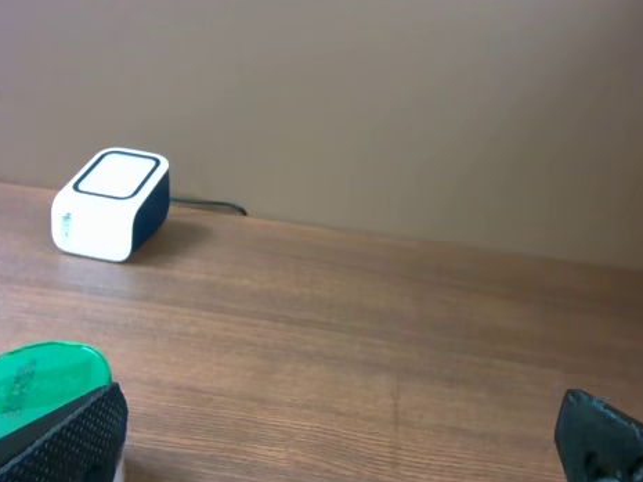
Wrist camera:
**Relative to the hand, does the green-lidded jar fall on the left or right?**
left

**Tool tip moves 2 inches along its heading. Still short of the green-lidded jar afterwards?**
yes

